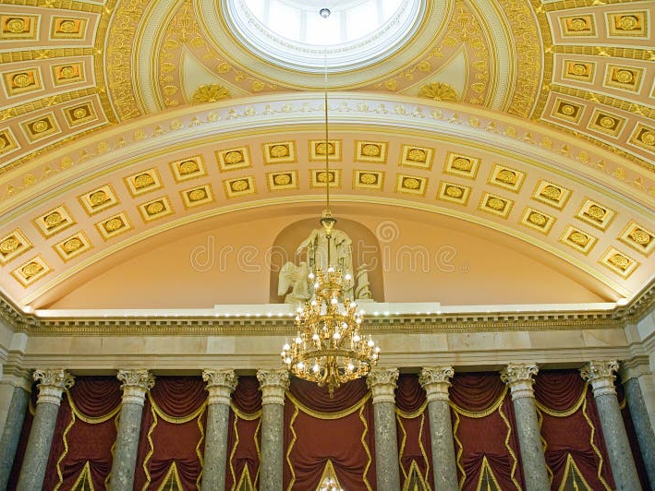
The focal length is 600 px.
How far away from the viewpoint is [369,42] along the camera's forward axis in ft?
36.6

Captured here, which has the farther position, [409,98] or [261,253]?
[261,253]

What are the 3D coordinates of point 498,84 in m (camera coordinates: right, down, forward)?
(3.11, -2.94, 10.88)

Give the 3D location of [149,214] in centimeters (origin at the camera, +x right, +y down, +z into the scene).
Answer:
(-396, -69, 1328)

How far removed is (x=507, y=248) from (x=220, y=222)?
6694 millimetres

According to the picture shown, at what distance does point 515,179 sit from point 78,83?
8.55 m

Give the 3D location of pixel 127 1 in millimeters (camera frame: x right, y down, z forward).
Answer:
(-3113, -3794, 9293)

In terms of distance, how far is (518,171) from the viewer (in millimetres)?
12157

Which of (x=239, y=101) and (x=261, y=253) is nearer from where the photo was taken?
(x=239, y=101)

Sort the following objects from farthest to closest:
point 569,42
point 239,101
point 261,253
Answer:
point 261,253 > point 239,101 > point 569,42

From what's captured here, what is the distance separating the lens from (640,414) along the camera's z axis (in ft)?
37.2

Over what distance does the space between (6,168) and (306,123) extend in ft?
18.0

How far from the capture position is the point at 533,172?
12.0 meters

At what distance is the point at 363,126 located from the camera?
1183 cm

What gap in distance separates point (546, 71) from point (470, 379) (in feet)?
20.6

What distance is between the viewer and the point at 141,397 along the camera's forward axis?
1195 centimetres

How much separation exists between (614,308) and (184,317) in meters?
8.82

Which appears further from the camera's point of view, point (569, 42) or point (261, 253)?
point (261, 253)

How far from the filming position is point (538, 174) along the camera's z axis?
473 inches

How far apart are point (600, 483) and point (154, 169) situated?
35.0 ft

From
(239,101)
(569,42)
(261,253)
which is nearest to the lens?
(569,42)

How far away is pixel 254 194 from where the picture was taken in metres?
13.7

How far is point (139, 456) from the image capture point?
11.7m
